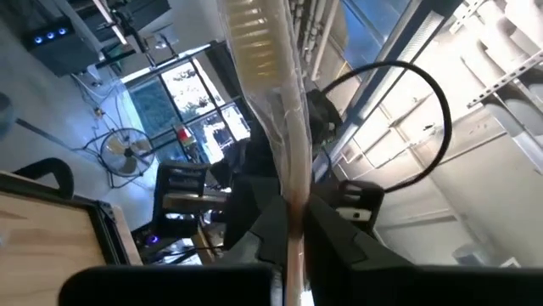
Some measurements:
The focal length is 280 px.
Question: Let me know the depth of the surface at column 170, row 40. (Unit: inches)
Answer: roughly 175.5 in

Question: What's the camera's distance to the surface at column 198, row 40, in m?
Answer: roughly 4.800 m

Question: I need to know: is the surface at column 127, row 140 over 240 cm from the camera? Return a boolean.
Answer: true

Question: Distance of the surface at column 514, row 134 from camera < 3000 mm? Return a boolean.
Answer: true

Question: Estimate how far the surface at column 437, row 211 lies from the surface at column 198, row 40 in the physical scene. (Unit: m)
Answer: roughly 4.502 m

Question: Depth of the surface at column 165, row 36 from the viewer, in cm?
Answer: roughly 435.9 cm

